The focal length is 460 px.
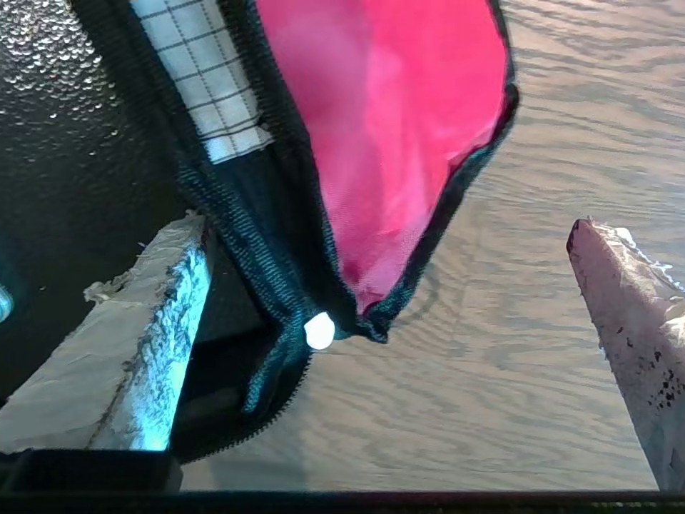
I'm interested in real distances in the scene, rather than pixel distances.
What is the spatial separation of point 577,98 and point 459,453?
0.976 ft

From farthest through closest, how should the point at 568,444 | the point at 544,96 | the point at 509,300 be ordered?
the point at 568,444, the point at 509,300, the point at 544,96

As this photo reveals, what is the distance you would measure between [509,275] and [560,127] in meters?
0.099

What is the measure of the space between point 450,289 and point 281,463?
8.38 inches

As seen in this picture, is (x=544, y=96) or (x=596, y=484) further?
(x=596, y=484)

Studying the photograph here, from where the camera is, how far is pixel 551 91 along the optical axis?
246mm

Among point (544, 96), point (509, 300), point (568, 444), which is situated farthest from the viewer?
point (568, 444)

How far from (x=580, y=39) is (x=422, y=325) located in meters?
0.195

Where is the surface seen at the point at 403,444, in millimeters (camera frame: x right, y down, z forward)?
(52, 158, 384)

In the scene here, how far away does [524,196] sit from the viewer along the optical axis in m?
0.275

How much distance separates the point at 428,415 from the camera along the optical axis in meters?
0.368

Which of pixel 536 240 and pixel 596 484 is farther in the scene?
pixel 596 484

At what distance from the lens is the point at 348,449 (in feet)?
1.258

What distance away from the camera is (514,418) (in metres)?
0.373

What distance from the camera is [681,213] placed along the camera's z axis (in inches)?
11.18

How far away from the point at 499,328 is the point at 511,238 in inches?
2.84

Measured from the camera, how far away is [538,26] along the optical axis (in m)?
0.230

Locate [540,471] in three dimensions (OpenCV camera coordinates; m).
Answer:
(0.181, 0.196, 0.411)

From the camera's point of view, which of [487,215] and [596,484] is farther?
[596,484]

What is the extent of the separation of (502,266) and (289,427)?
0.685 feet

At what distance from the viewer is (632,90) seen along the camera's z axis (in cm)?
24.7

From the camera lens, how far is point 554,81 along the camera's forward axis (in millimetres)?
243

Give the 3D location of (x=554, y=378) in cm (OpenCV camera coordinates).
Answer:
(16.6, 9.5, 35.2)
